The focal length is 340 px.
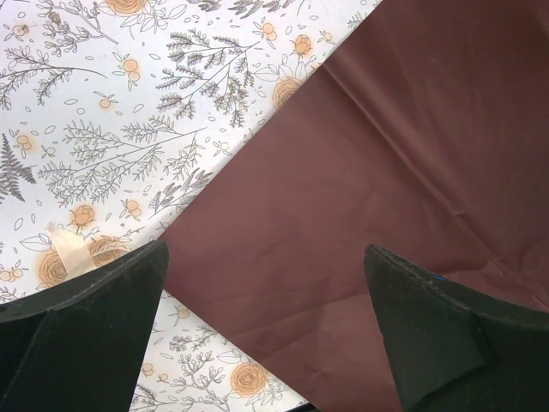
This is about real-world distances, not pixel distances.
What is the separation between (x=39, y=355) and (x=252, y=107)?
304mm

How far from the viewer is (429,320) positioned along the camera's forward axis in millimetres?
90

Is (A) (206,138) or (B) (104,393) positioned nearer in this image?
(B) (104,393)

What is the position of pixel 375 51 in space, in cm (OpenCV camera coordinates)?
(11.6, -17.0, 35.9)

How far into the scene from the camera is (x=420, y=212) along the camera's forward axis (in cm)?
39.0

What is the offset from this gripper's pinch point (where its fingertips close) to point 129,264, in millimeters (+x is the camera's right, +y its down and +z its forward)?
(-44, 0, -38)

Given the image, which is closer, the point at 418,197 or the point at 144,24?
the point at 144,24

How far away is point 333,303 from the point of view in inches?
14.68

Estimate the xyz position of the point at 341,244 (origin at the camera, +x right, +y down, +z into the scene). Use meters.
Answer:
(0.081, 0.038, 0.370)

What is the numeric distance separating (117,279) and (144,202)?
0.782ft

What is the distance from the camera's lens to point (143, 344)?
121mm

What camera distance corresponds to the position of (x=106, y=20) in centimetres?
30.3

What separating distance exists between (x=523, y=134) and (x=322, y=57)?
0.902 feet

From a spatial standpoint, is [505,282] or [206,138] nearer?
[206,138]

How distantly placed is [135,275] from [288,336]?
11.08 inches

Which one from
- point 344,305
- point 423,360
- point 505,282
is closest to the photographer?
point 423,360

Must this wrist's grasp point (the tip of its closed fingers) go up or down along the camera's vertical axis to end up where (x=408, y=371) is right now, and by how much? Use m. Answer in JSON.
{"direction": "down", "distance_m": 0.032}

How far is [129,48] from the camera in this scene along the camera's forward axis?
0.310 metres

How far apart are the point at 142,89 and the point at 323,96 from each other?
180 millimetres

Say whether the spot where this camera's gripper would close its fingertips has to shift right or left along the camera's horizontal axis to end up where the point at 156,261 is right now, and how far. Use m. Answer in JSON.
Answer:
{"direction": "left", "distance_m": 0.044}

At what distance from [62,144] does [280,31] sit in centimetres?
23.7

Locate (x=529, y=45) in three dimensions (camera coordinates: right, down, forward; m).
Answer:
(0.315, -0.196, 0.400)

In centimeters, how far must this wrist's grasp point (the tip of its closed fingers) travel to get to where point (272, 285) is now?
21.4

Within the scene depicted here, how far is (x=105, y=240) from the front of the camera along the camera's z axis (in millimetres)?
321

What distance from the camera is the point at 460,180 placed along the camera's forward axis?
1.301 feet

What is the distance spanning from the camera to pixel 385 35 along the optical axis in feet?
1.183

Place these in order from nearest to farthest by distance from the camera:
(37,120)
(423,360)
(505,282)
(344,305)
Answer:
(423,360) → (37,120) → (344,305) → (505,282)
